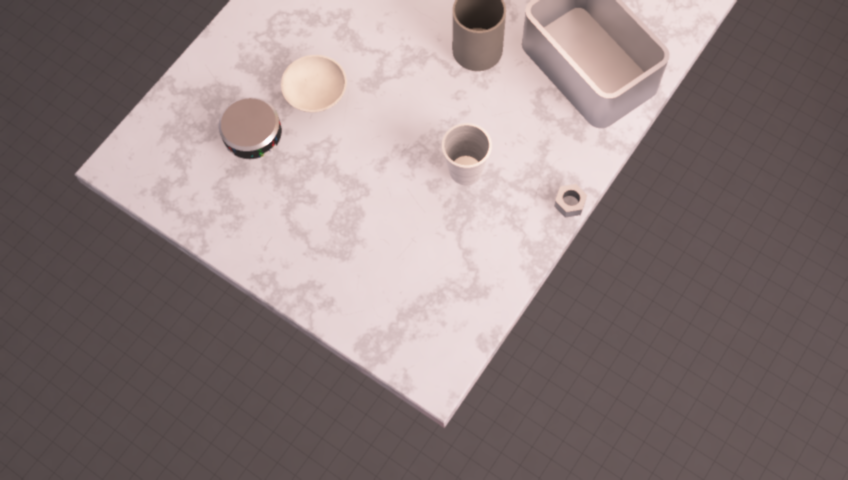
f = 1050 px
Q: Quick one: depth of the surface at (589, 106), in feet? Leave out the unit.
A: 4.8
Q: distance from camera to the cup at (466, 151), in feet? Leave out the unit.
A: 4.8
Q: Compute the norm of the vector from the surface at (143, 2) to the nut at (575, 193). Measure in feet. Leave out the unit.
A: 5.3
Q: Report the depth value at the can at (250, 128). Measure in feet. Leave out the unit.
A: 4.8
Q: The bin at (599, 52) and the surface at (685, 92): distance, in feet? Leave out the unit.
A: 3.5
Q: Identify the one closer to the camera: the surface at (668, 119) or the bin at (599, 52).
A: bin at (599, 52)
